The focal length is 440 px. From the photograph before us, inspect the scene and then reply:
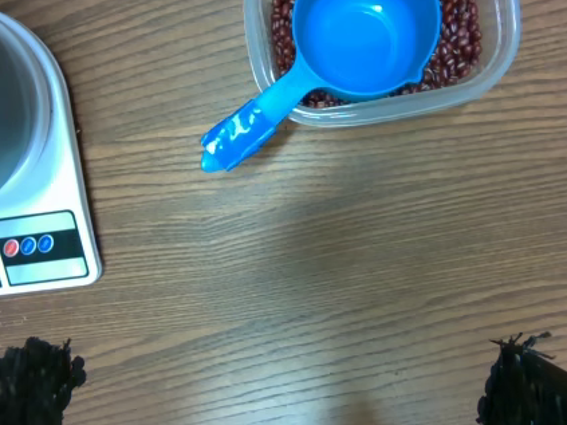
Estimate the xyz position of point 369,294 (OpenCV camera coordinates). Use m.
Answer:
(0.069, 0.066, 0.349)

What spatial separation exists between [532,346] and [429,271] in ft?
0.34

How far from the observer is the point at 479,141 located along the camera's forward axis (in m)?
0.33

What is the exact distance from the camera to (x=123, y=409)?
36.8 centimetres

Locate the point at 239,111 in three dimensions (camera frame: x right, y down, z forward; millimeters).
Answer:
(-27, -60, 260)

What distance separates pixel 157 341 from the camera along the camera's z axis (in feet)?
1.18

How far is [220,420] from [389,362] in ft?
0.49

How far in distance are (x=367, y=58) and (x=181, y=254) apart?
0.20 metres

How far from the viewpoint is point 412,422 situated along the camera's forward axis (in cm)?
36.1

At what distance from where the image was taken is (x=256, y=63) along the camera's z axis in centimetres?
26.1

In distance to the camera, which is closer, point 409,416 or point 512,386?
point 512,386

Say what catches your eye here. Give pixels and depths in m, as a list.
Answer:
- empty scoop (361, 38): 0.288 m
- tub (504, 30): 0.257 m

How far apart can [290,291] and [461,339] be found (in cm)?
14.4

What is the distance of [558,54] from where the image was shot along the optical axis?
0.32 meters

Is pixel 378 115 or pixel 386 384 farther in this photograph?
pixel 386 384

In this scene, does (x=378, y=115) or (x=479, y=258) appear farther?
(x=479, y=258)

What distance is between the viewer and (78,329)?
1.185 ft

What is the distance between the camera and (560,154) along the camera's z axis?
0.33 metres
